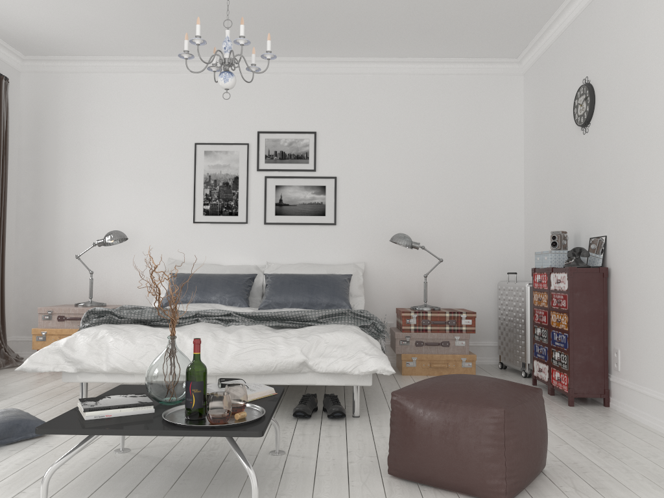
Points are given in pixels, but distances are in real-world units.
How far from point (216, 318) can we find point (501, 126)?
11.7 feet

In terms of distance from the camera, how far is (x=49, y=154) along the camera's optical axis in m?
5.82

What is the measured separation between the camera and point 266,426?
211 centimetres

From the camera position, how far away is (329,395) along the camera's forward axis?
140 inches

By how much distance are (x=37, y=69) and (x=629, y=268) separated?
18.6 feet

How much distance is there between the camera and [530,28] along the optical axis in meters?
5.02

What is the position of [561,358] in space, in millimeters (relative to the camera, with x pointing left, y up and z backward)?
(-1601, -761, -4004)

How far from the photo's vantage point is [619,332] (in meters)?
3.77

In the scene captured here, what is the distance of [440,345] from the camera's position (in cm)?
495

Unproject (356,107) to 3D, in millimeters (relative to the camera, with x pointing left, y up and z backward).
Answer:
(-245, 1429, -5799)

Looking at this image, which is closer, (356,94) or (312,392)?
(312,392)

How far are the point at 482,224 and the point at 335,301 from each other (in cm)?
178

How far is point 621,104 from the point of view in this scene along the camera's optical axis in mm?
3768

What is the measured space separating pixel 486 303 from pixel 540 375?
1.35 meters

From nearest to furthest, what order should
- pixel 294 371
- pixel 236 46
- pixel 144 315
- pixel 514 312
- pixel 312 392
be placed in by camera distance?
pixel 294 371 < pixel 144 315 < pixel 312 392 < pixel 514 312 < pixel 236 46

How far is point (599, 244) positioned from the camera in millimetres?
4041

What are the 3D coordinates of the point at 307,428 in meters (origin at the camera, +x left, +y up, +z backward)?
(0.14, -1.01, -3.23)

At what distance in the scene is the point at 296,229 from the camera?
5752mm

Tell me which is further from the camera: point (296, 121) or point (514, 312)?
point (296, 121)

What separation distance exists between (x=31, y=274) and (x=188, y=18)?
2984mm

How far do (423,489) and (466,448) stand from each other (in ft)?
0.92

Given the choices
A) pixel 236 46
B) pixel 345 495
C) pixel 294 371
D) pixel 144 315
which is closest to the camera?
pixel 345 495

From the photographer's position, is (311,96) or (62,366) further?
(311,96)
